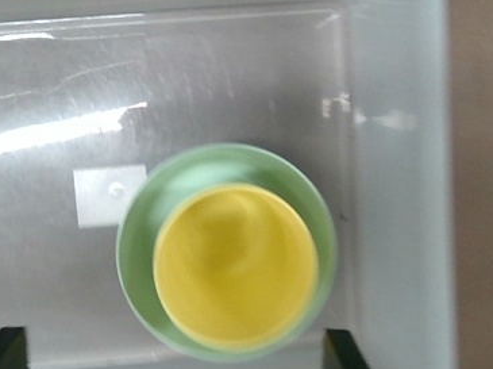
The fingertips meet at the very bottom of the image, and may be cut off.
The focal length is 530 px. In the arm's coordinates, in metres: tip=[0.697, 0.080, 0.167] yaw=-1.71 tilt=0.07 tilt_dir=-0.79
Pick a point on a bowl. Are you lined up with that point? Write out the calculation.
Bowl: at (135, 246)
Going straight down, the gripper lands at: (180, 280)
Gap right in the picture ≈ -0.024 m
Gap up in the picture ≈ 0.016 m
Picture right, in the arm's axes = (cos(yaw), sin(yaw)) = (cos(-1.71), sin(-1.71)) = (-0.139, -0.990)
Picture up, in the arm's axes = (-sin(yaw), cos(yaw)) = (0.990, -0.139)
Move = gap right · picture right + gap up · picture up = -0.024 · (-0.139, -0.990) + 0.016 · (0.990, -0.139) = (0.019, 0.022) m
New position = tip + move = (0.697, 0.080) + (0.019, 0.022) = (0.716, 0.102) m
Length of the move = √(0.019² + 0.022²) = 0.029 m
Lined up (within 0.02 m)? 0.029 ≥ 0.02, so no
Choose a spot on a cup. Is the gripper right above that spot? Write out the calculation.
Cup: at (234, 265)
Going straight down, the gripper lands at: (180, 280)
Gap right in the picture ≈ 0.031 m
Gap up in the picture ≈ -0.003 m
Picture right, in the arm's axes = (cos(yaw), sin(yaw)) = (cos(-1.71), sin(-1.71)) = (-0.139, -0.990)
Picture up, in the arm's axes = (-sin(yaw), cos(yaw)) = (0.990, -0.139)
Move = gap right · picture right + gap up · picture up = 0.031 · (-0.139, -0.990) + (-0.003) · (0.990, -0.139) = (-0.007, -0.030) m
New position = tip + move = (0.697, 0.080) + (-0.007, -0.030) = (0.690, 0.050) m
Length of the move = √((-0.007)² + (-0.030)²) = 0.031 m
Lined up (within 0.02 m)? 0.031 ≥ 0.02, so no
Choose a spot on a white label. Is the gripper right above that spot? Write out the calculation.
White label: at (107, 195)
Going straight down, the gripper lands at: (180, 280)
Gap right in the picture ≈ -0.046 m
Gap up in the picture ≈ 0.039 m
Picture right, in the arm's axes = (cos(yaw), sin(yaw)) = (cos(-1.71), sin(-1.71)) = (-0.139, -0.990)
Picture up, in the arm's axes = (-sin(yaw), cos(yaw)) = (0.990, -0.139)
Move = gap right · picture right + gap up · picture up = -0.046 · (-0.139, -0.990) + 0.039 · (0.990, -0.139) = (0.045, 0.040) m
New position = tip + move = (0.697, 0.080) + (0.045, 0.040) = (0.742, 0.120) m
Length of the move = √(0.045² + 0.040²) = 0.060 m
Lined up (within 0.02 m)? 0.060 ≥ 0.02, so no
